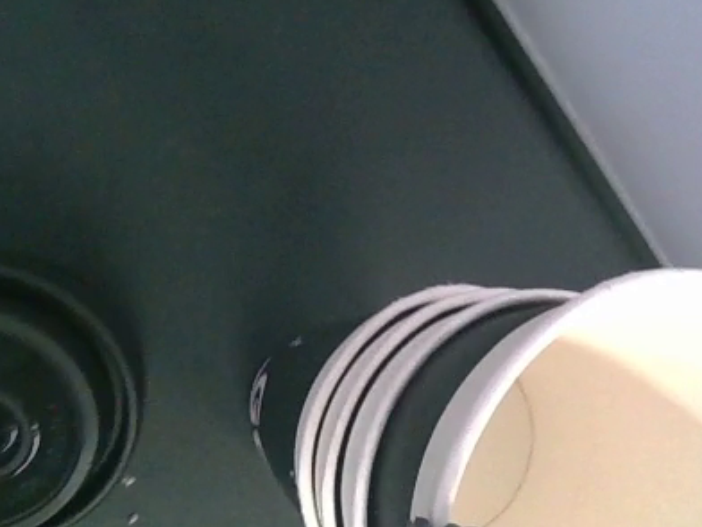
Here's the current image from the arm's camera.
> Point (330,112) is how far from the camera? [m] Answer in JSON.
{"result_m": 0.284}
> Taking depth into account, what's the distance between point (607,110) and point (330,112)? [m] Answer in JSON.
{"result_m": 0.149}
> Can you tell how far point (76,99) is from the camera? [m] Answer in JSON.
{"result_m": 0.253}
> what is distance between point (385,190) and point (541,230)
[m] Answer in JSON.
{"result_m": 0.078}
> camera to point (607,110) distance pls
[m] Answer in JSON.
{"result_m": 0.345}
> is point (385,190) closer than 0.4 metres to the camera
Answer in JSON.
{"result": true}
